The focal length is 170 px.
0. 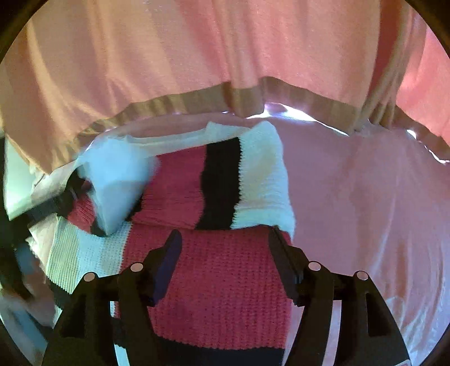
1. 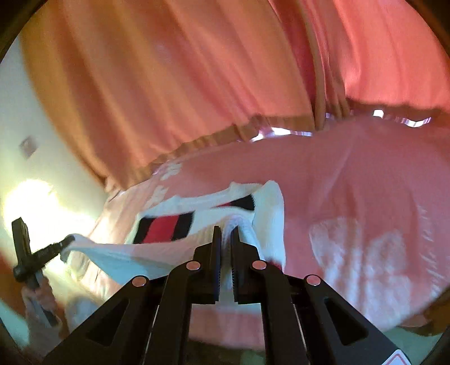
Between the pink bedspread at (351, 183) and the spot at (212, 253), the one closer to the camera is the spot at (212, 253).
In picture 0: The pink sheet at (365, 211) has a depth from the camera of 198 millimeters.
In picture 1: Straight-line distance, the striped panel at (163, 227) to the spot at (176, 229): 50 millimeters.
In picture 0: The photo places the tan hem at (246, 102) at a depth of 307 millimeters.
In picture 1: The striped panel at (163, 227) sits 442 millimeters from the camera.
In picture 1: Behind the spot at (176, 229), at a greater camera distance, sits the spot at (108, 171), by 210 millimeters.
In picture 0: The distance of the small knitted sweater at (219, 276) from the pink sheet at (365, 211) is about 226 millimeters.
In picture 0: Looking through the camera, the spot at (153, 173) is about 259 millimeters away.
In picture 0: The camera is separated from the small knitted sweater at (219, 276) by 173 millimeters.
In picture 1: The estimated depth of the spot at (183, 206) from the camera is 471 millimeters.
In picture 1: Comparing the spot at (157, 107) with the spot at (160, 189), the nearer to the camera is the spot at (157, 107).
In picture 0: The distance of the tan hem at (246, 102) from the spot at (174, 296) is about 335 millimeters.
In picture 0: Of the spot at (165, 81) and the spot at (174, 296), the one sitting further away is the spot at (165, 81).
